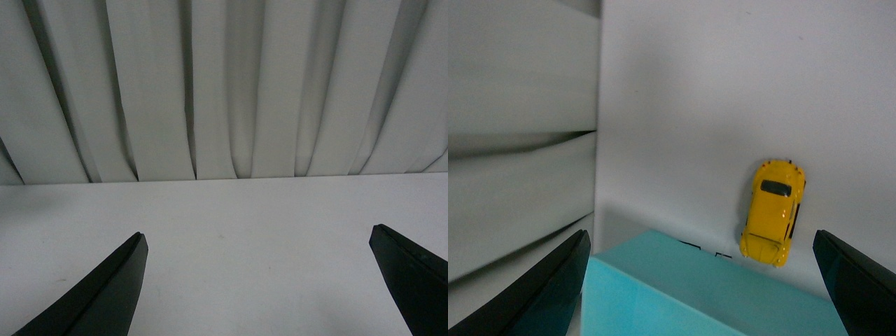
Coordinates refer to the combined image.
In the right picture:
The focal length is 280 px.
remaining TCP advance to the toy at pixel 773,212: 4.5 in.
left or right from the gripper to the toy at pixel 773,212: Right.
